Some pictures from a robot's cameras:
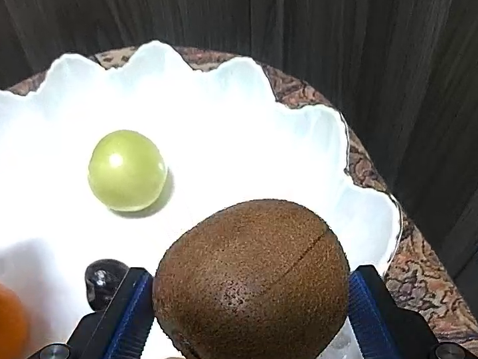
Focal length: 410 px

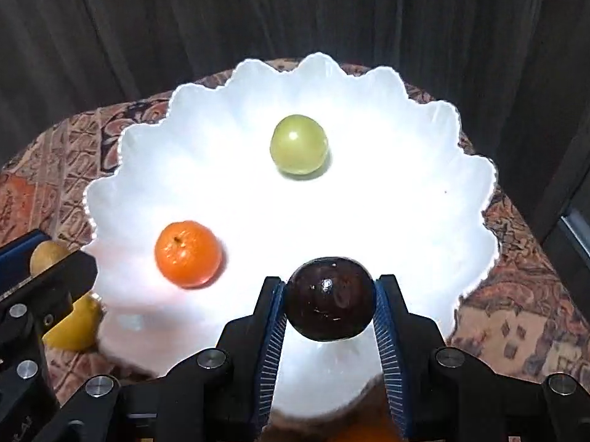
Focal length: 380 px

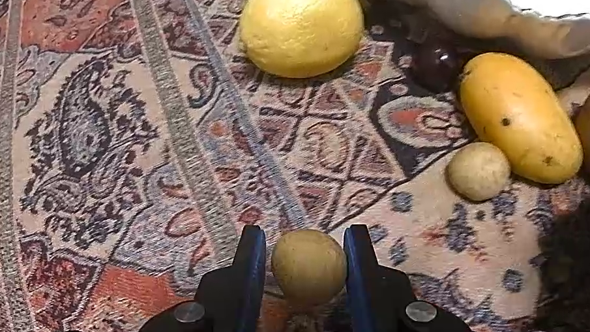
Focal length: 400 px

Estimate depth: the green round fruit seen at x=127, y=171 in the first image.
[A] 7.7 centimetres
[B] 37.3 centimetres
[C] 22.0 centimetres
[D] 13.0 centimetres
[C] 22.0 centimetres

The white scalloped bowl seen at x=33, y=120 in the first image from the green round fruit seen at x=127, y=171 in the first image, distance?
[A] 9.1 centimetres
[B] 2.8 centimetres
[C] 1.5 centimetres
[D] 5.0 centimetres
[A] 9.1 centimetres

